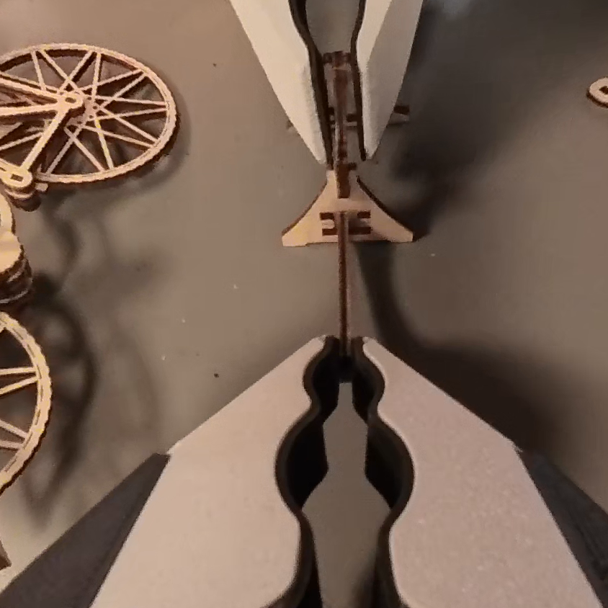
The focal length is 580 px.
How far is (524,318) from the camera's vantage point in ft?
0.543

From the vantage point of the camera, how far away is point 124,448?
0.533 ft

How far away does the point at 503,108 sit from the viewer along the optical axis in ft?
0.670

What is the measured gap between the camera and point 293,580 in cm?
6.9

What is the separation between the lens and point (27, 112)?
203mm
